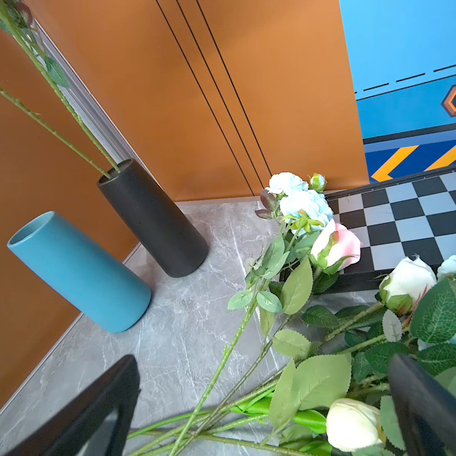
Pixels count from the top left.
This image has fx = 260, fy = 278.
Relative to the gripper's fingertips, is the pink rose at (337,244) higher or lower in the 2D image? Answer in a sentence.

In the 2D image, the pink rose at (337,244) appears higher than the gripper's fingertips.

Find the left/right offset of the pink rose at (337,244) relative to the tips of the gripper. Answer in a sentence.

Laterally, the pink rose at (337,244) lies away from the gripper tips by 84 mm right.

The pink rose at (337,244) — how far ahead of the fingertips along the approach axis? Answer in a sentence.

Ignoring sideways offset, the pink rose at (337,244) is ahead of the fingertips along the tool axis by 195 mm.

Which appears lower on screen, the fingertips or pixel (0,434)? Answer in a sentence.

Pixel (0,434) is lower in the shot.

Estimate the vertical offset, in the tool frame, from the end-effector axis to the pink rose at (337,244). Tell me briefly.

Shift 67 mm down.

